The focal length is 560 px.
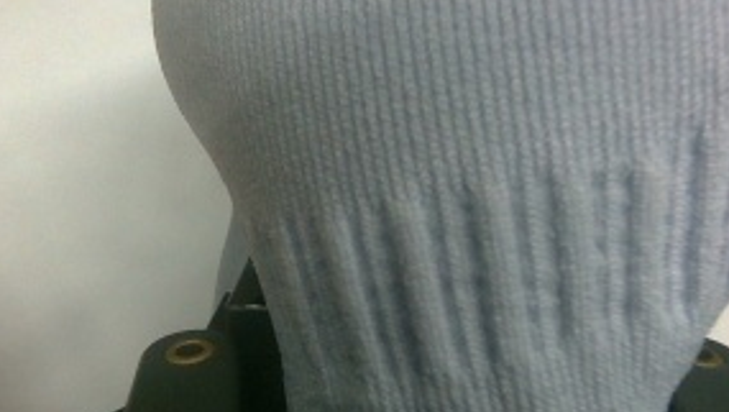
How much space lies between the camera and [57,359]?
0.19 meters

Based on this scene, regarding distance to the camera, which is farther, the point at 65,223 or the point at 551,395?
the point at 65,223

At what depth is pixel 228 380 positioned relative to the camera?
0.07 meters

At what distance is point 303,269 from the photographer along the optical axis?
0.197 feet

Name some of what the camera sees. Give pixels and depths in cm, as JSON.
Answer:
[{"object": "knit", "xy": [533, 321], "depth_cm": 5.8}]

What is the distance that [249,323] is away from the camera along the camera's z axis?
0.08 metres

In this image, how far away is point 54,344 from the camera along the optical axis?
0.630 ft

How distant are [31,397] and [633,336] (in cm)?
19.5

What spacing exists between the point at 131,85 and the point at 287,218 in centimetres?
22.6

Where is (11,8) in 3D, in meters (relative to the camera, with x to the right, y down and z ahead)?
(-0.169, -0.094, 0.267)

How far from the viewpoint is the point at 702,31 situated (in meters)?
0.05

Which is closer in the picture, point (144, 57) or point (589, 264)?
point (589, 264)

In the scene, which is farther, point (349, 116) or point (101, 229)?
point (101, 229)

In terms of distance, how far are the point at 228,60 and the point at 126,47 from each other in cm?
23.9

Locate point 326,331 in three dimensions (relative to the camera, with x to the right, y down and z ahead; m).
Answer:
(-0.004, 0.014, 0.061)

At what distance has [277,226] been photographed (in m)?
0.06

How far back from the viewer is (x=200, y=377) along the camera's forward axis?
0.07 meters

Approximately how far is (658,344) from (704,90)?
27mm
